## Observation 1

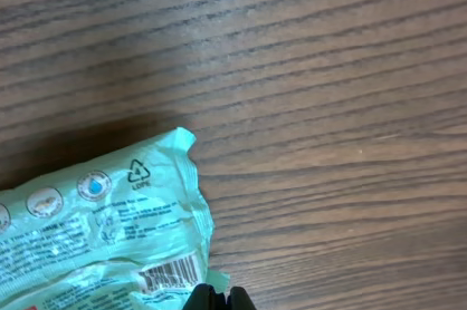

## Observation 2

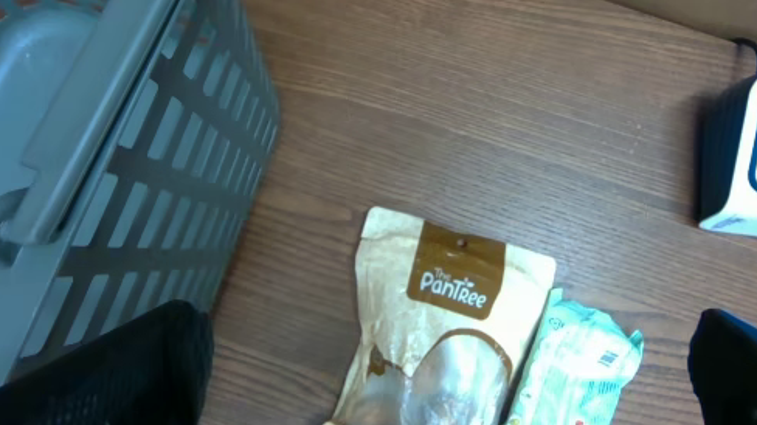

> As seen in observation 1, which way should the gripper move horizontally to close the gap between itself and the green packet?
left
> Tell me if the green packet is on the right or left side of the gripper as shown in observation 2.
right
